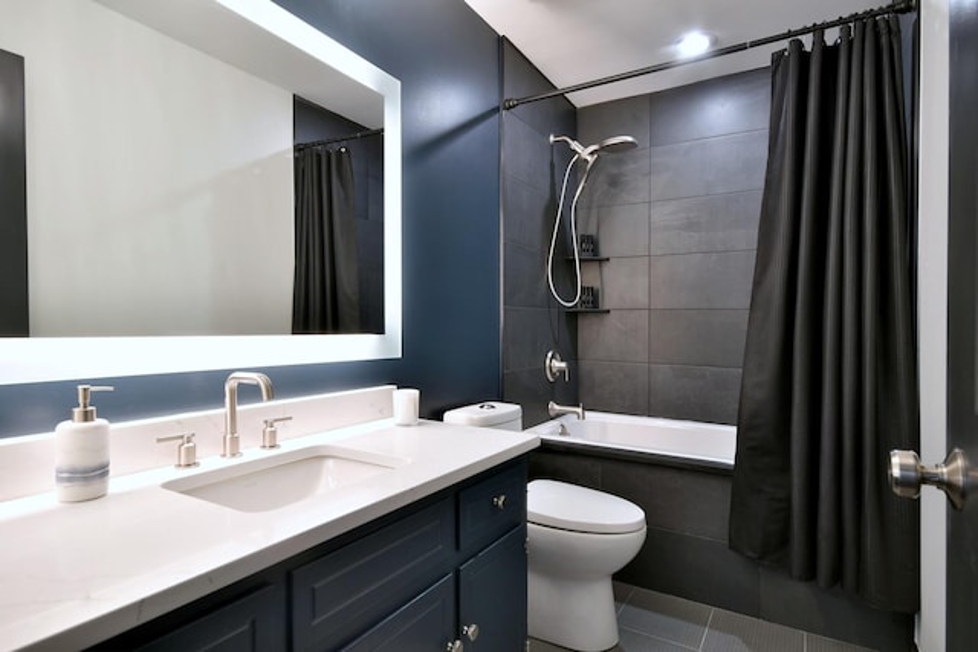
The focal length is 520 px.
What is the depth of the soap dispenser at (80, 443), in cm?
88.1
